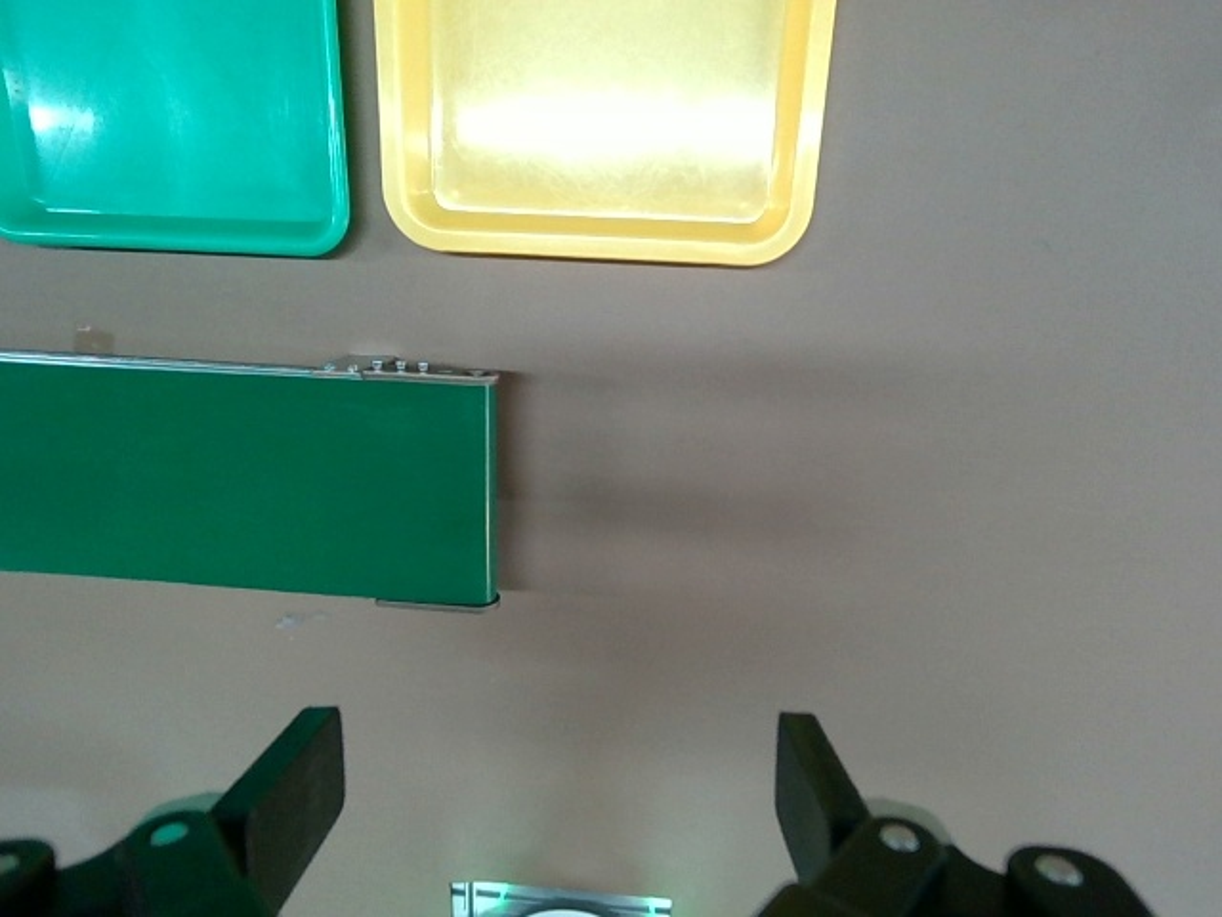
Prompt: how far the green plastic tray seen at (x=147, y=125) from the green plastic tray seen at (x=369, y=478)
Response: Approximately 10.9 inches.

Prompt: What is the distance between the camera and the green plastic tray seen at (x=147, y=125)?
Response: Approximately 18.9 inches.

